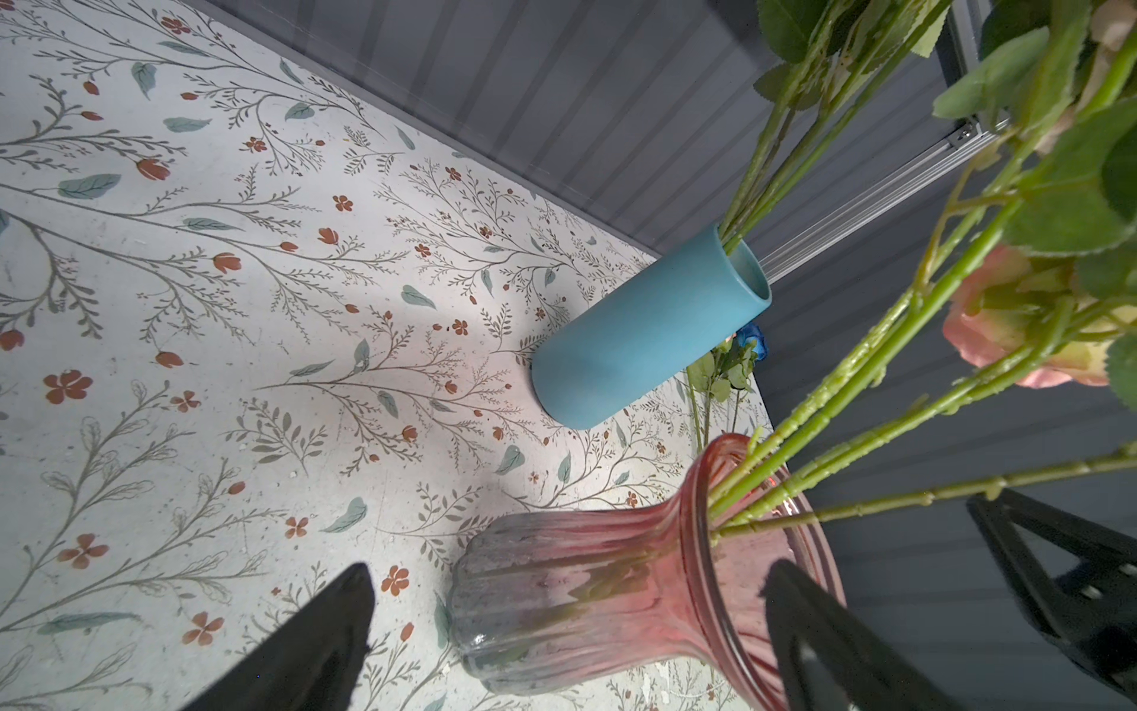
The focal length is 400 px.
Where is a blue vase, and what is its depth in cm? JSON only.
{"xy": [649, 329], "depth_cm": 31.0}
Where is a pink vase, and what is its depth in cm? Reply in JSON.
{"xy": [582, 593], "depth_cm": 19.8}
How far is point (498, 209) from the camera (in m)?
0.490
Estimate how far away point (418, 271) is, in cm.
37.6
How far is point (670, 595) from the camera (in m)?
0.150
